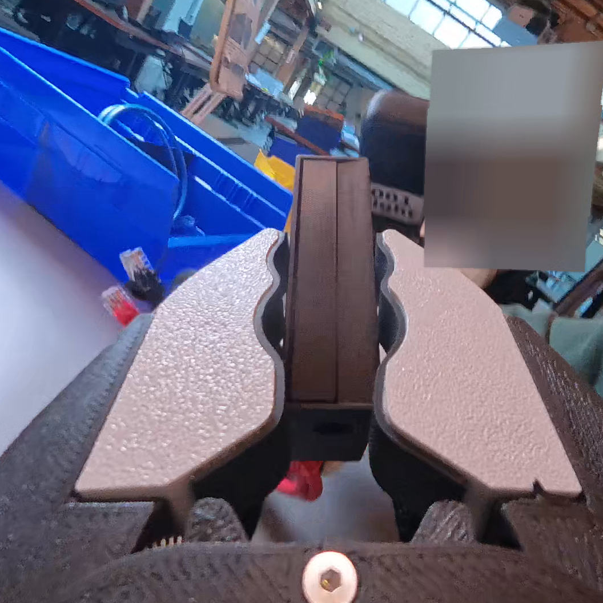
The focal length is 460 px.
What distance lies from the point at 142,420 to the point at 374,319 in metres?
0.061

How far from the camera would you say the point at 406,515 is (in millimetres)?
307

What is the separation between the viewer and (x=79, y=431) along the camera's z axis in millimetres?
74

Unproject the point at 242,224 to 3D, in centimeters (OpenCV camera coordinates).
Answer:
(-6.7, -9.4, 54.1)

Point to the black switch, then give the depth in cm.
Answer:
(330, 283), 12.2 cm

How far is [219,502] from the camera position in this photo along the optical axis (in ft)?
0.208

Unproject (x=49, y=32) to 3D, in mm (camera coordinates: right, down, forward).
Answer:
(-1647, -1790, 3024)

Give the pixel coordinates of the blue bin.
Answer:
[69, 159]

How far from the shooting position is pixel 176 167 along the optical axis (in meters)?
0.518

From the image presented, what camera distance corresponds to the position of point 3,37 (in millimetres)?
439

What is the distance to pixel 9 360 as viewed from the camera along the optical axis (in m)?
0.261

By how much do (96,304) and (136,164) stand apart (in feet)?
0.349

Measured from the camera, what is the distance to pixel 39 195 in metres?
0.400

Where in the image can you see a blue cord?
(164, 147)

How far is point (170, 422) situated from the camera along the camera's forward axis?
7.5 centimetres
